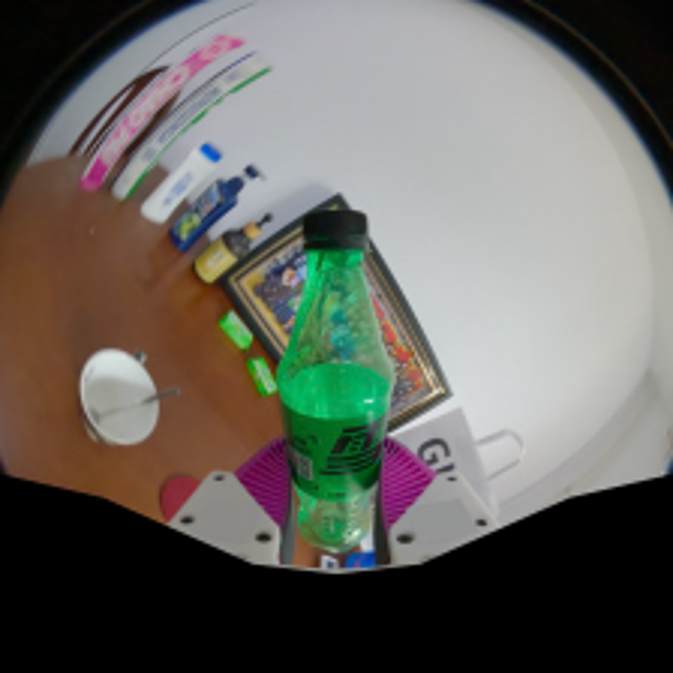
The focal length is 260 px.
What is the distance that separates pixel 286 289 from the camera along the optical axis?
60.8 cm

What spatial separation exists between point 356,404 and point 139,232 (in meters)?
0.552

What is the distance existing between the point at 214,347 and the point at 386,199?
51.7 cm

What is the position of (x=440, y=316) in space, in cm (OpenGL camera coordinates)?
(27.9, 5.0, -67.4)

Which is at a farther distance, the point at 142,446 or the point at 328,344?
the point at 142,446

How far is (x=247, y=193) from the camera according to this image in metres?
0.590

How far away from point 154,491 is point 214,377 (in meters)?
0.252

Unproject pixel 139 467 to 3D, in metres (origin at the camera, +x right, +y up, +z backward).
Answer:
(-0.244, -0.163, -0.220)

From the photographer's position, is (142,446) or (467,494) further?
(142,446)

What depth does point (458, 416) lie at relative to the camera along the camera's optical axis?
0.565 m

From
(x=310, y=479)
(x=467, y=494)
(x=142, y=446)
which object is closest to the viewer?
(x=467, y=494)

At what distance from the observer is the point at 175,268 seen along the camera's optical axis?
0.460m

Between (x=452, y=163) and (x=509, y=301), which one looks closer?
(x=452, y=163)

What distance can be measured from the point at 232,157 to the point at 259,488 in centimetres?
75.6

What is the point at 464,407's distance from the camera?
773mm

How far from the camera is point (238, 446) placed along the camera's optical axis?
0.404 meters

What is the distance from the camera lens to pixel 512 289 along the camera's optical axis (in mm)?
624

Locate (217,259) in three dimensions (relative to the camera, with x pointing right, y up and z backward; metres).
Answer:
(-0.248, 0.158, -0.493)

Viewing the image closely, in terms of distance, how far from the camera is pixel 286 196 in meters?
0.591

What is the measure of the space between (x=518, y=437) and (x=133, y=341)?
80.2cm

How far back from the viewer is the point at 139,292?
1.139 ft

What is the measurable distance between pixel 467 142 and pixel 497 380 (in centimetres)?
72.4

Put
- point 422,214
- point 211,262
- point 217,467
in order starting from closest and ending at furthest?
1. point 217,467
2. point 211,262
3. point 422,214
